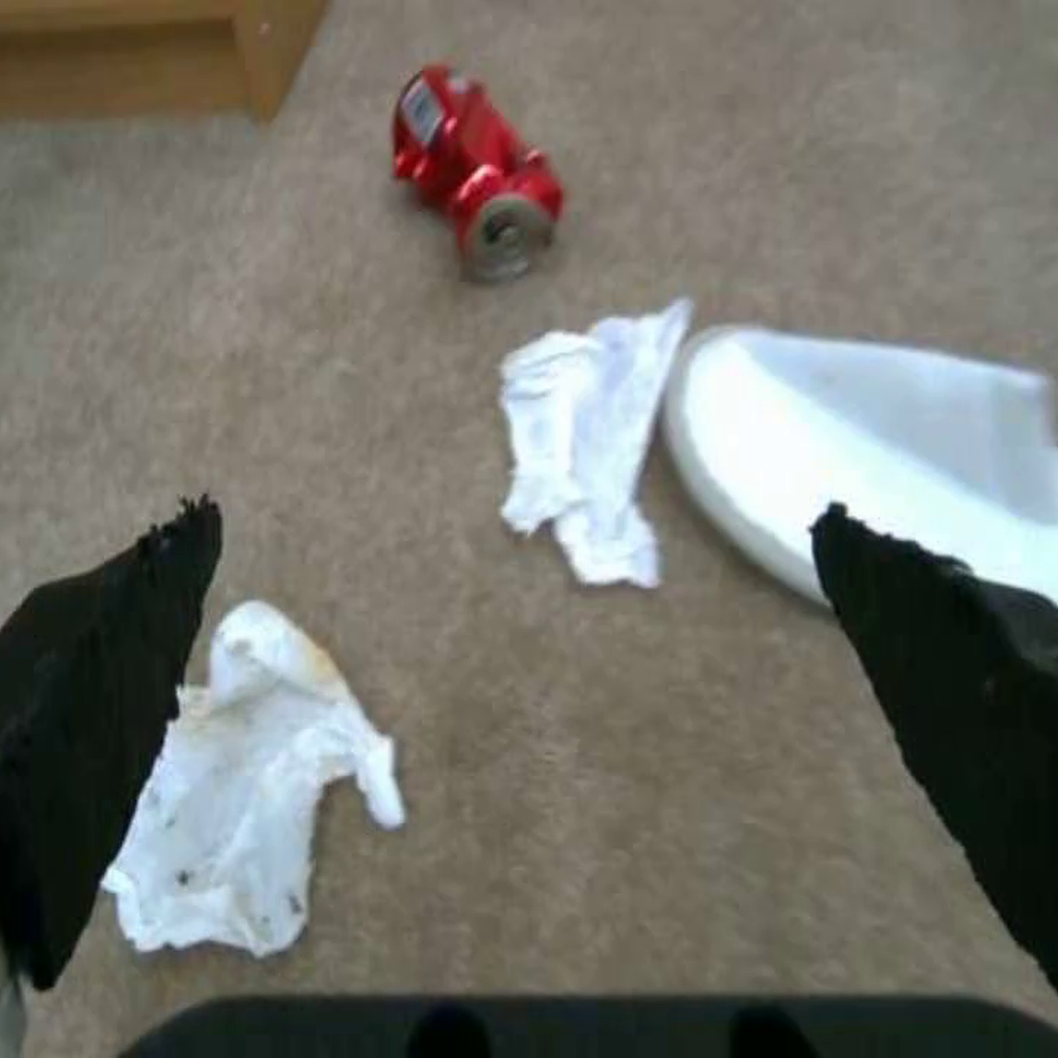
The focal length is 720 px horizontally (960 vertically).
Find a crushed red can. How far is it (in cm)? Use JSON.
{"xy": [472, 166], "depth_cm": 40.6}
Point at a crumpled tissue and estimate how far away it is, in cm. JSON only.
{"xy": [243, 785], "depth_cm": 27.1}
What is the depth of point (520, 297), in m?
0.41
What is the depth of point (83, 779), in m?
0.08
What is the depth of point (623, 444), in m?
0.33
